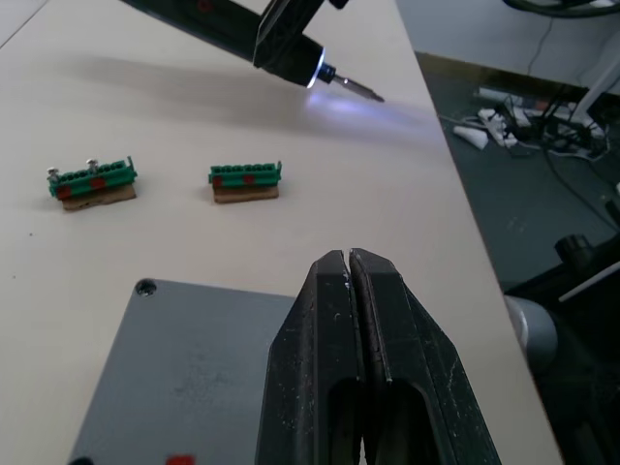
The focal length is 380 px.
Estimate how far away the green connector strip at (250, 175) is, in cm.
23.2
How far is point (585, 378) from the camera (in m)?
0.301
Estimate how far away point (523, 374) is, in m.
0.195
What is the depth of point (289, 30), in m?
0.242
